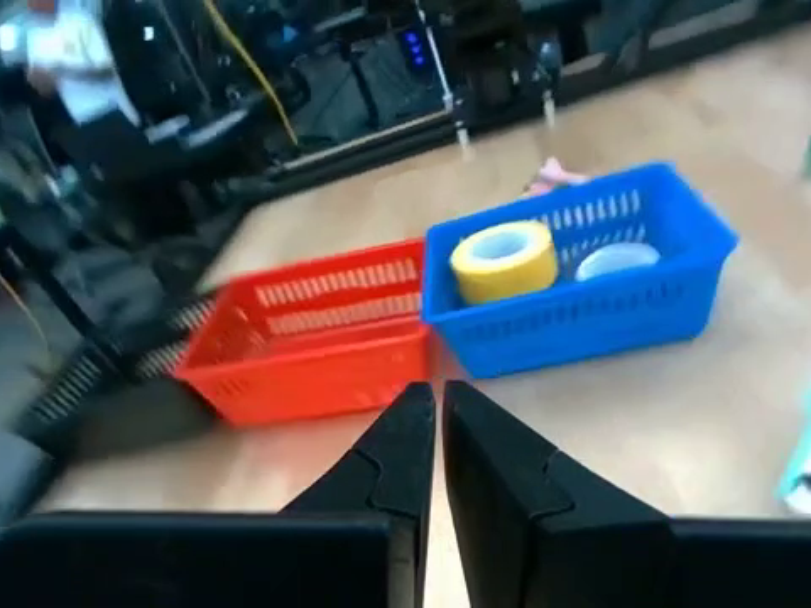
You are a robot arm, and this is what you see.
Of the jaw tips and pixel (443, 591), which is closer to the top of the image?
The jaw tips.

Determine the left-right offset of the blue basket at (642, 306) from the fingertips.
Right: 11.9 centimeters.

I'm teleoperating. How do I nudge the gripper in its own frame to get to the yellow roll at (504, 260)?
Right: 5.9 centimeters; down: 2.7 centimeters; forward: 21.3 centimeters.

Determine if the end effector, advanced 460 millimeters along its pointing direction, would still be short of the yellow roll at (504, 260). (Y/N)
N.

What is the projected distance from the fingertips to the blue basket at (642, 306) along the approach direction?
Roughly 16.2 centimeters.

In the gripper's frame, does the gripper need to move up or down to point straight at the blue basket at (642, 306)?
Down.

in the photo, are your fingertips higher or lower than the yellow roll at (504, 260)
Lower.

